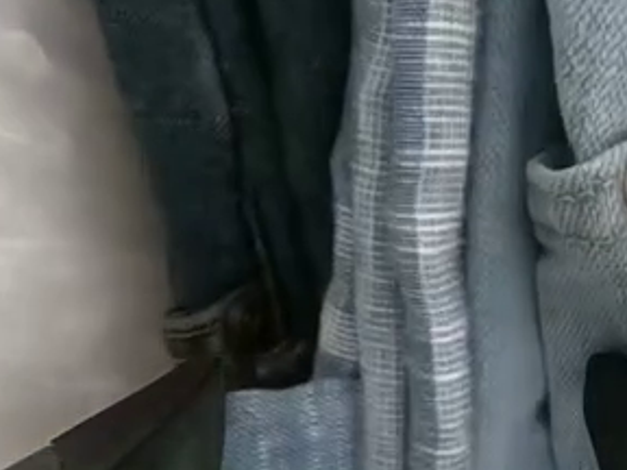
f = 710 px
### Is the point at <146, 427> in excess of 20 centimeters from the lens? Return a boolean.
False

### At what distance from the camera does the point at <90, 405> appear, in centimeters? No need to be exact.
14 centimeters

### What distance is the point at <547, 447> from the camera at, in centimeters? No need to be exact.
11 centimeters

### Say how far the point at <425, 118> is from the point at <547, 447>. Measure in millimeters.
57 millimeters

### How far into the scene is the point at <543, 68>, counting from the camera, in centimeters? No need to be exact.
10 centimeters

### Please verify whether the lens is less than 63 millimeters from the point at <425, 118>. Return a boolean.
False

